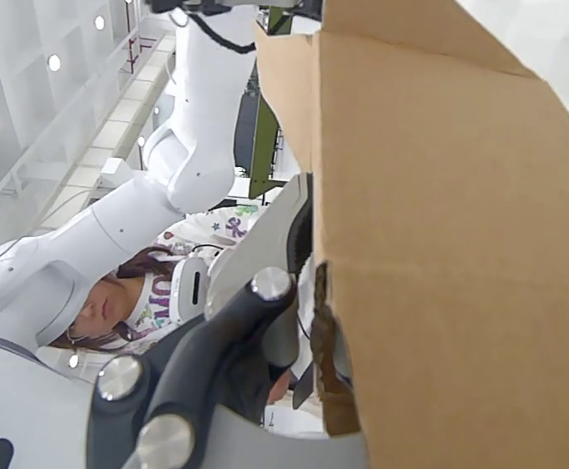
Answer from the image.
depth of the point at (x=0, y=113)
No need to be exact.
186in

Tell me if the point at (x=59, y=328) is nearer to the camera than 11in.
No

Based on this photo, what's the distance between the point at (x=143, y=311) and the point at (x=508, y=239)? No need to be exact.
39in

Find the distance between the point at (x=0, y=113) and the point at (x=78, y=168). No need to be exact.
51in

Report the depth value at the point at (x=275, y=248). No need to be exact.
4in

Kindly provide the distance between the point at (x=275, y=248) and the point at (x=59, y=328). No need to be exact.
23in

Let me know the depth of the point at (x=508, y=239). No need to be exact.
3in

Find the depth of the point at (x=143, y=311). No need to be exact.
39in

